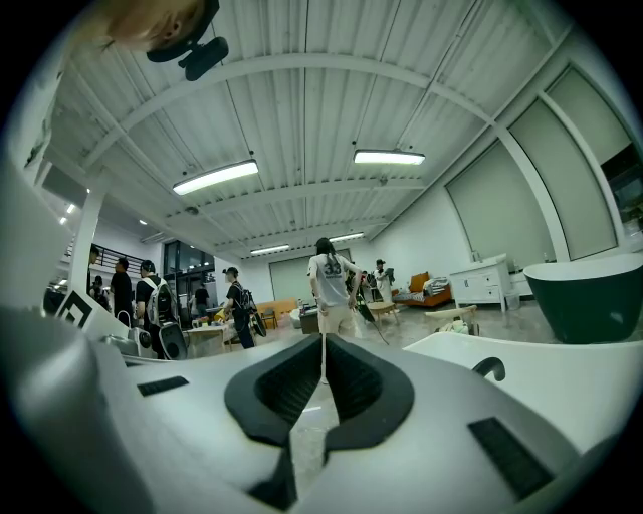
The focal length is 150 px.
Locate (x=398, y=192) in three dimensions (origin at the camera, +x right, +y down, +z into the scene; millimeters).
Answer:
(1837, -1675, 3390)

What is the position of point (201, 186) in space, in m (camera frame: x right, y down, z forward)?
(-1.574, -0.939, 1.521)

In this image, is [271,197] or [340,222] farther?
[340,222]

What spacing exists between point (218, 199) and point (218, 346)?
3632 mm

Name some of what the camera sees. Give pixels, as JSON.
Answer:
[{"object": "black curved fitting", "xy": [489, 366]}]

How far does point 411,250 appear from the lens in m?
4.123

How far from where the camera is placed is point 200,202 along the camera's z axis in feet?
7.234

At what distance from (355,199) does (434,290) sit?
8.984 ft

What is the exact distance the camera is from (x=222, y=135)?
1.278 meters

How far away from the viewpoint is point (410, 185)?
282.7 centimetres

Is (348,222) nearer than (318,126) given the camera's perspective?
No

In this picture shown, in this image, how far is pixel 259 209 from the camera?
9.822 ft

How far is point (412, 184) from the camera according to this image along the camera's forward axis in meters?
2.841

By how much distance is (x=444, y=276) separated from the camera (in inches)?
121.36

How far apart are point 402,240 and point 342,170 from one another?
10.190 feet

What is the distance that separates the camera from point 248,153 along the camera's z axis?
165.7 cm

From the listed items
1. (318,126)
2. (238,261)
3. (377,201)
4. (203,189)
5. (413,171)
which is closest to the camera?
(318,126)

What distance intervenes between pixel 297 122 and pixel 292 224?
9.039 ft
